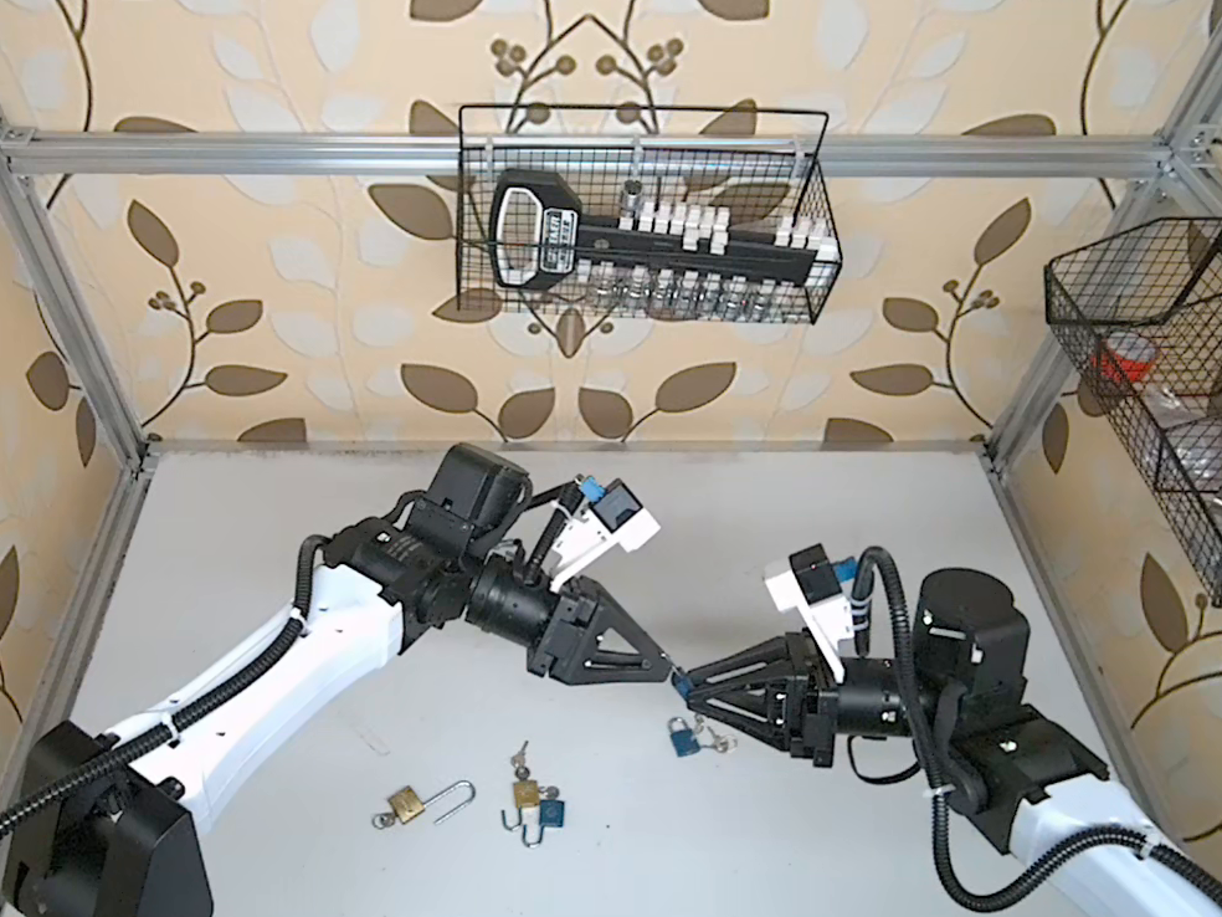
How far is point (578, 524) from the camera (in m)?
0.67
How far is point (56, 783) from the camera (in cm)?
42.6
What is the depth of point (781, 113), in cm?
91.1
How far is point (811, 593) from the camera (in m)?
0.64
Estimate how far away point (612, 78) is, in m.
0.90
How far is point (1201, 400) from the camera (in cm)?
84.9
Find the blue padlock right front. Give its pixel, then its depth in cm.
(682, 742), 95.3 cm
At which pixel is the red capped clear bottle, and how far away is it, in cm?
(1126, 357), 89.1 cm
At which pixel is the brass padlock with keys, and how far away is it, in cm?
(525, 792), 91.5 cm
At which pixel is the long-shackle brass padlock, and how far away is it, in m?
(405, 804), 0.910 m
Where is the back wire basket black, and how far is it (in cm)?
(760, 164), 92.5 cm
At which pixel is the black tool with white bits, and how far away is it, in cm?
(543, 239), 86.3 cm
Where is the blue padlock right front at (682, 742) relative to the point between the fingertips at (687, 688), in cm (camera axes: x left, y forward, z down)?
-4.4, 25.7, 9.7
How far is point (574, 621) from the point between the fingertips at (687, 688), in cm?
11.5
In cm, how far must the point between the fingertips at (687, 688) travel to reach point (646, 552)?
11.6
